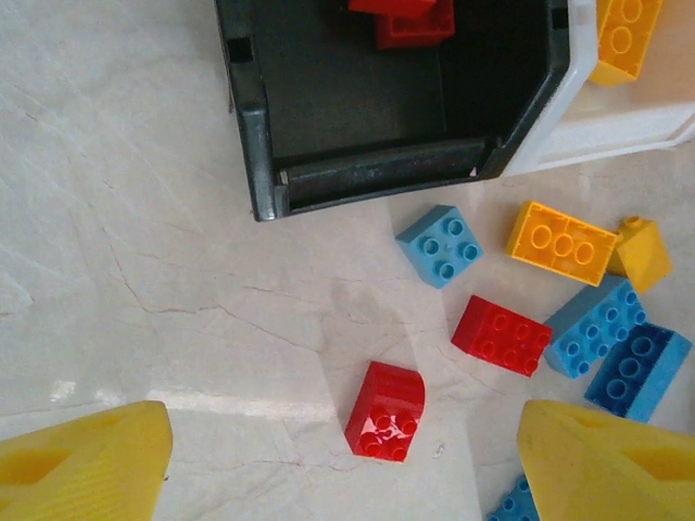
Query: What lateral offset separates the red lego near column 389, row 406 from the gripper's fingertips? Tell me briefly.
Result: Probably 2.5 centimeters right.
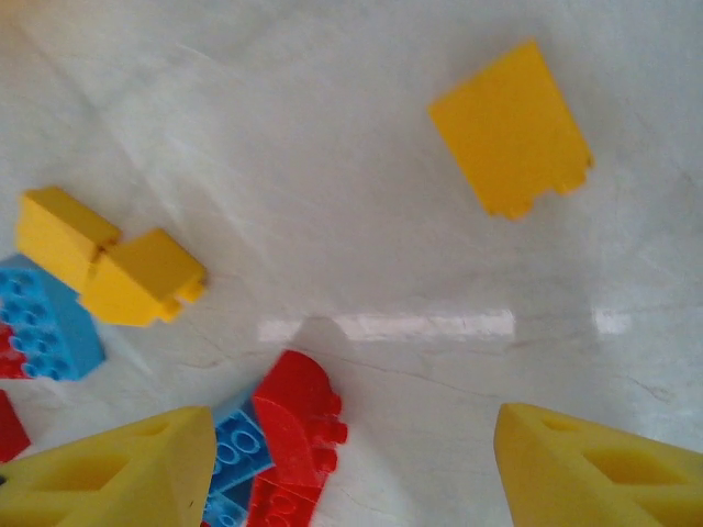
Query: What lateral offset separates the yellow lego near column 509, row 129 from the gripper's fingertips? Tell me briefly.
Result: Probably 4.3 centimeters right.
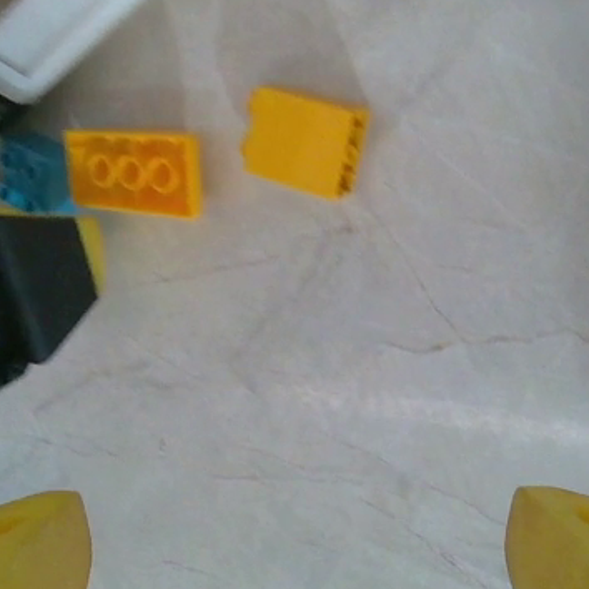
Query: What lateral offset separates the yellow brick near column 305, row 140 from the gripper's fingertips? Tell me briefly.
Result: Probably 0.5 centimeters right.
